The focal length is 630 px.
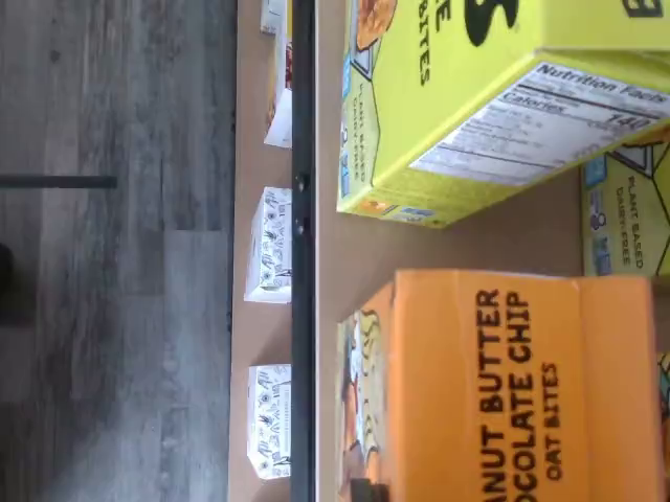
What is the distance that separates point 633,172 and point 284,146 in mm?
723

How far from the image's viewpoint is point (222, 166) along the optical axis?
3.292ft

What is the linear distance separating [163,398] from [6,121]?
0.472 m

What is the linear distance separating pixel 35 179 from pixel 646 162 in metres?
0.896

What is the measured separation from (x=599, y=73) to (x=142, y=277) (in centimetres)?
88.7

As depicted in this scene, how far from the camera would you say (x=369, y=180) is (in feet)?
0.755

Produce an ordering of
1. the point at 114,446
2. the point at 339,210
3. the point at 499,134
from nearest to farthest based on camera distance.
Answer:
the point at 499,134 < the point at 339,210 < the point at 114,446

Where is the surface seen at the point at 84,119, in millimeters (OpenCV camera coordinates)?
(-395, -217, 966)

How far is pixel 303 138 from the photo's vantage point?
30.8cm

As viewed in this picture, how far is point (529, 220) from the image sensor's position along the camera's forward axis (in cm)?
29.1

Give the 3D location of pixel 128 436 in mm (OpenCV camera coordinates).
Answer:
(-307, 248, 904)

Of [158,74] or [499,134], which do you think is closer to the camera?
[499,134]

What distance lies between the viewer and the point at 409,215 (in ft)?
0.862

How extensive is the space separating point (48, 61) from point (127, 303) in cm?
39.3

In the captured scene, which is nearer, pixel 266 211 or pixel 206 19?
pixel 266 211

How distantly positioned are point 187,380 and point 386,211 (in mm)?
745

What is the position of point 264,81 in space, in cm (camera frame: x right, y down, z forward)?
(-12.0, -27.5, 95.8)

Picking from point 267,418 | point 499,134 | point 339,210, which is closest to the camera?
point 499,134

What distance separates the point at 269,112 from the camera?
898 millimetres

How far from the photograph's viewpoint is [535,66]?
135 millimetres

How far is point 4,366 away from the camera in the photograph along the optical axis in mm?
886

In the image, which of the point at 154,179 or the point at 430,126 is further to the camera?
the point at 154,179

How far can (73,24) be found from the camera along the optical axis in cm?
98.9
